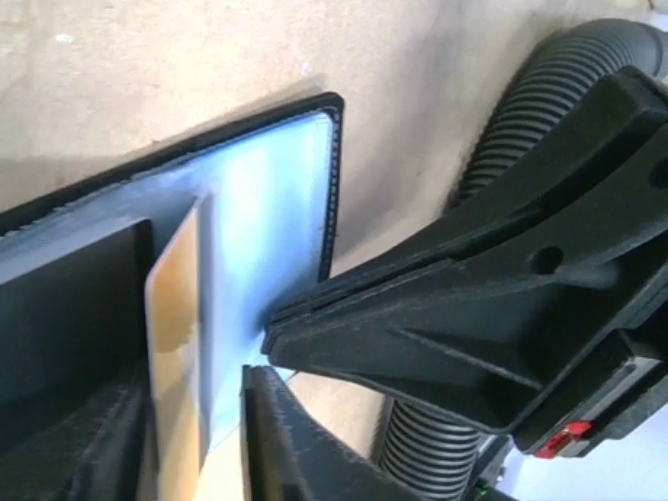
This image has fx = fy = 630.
**Question:** Find out if the spot at pixel (353,141) is farther than 40 centimeters from the camera
**Answer:** No.

**Question:** Is the gap between the camera and the tan card near (177,326) smaller than 29 centimeters?
**Answer:** Yes.

**Question:** Report the depth value at the spot at pixel (98,430). Use cm.
**Answer:** 9.1

**Question:** Which is nearer to the camera, would you say: the spot at pixel (494,137) or the spot at pixel (61,111)?
**Answer:** spot at pixel (61,111)

**Question:** Could you figure out which of the spot at pixel (53,498) and the spot at pixel (167,481) is farther away?
**Answer:** spot at pixel (167,481)

